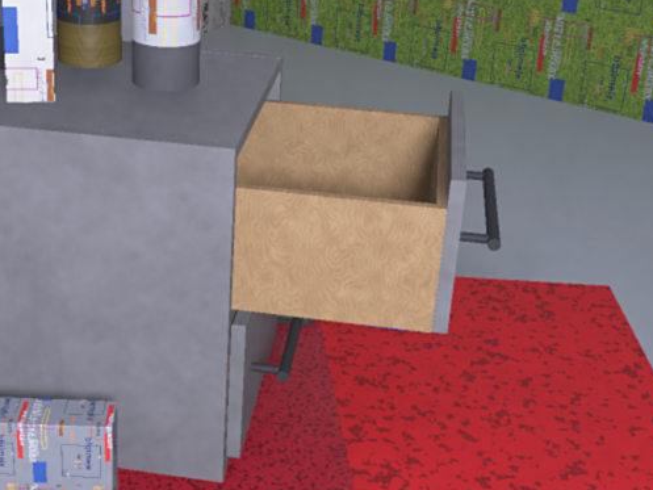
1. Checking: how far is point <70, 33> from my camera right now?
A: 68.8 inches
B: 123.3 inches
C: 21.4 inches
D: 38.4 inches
D
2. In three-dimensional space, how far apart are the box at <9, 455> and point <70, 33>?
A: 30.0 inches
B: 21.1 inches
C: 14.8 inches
C
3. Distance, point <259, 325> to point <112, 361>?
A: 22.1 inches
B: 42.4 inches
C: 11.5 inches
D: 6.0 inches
D
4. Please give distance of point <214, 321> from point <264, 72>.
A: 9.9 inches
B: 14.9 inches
A
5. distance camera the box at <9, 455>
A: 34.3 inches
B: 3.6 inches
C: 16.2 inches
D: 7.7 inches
A
